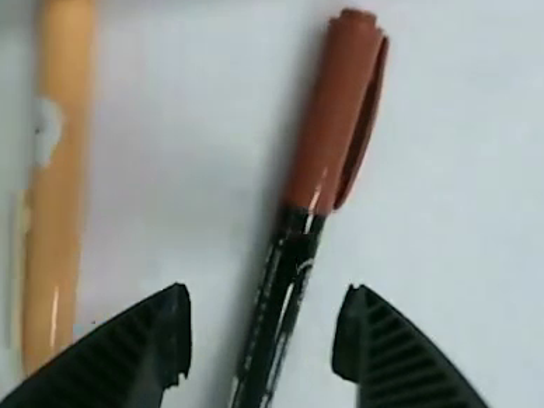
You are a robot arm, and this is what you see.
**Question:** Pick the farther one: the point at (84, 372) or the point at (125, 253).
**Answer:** The point at (125, 253)

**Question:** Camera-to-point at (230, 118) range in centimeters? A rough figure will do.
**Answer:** 16 cm

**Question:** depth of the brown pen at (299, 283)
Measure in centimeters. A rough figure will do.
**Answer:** 16 cm

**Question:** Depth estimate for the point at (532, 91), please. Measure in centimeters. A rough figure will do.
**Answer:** 17 cm

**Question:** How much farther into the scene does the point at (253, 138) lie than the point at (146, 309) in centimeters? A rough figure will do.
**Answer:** 4 cm

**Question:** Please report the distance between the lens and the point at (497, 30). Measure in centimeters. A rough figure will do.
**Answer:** 16 cm

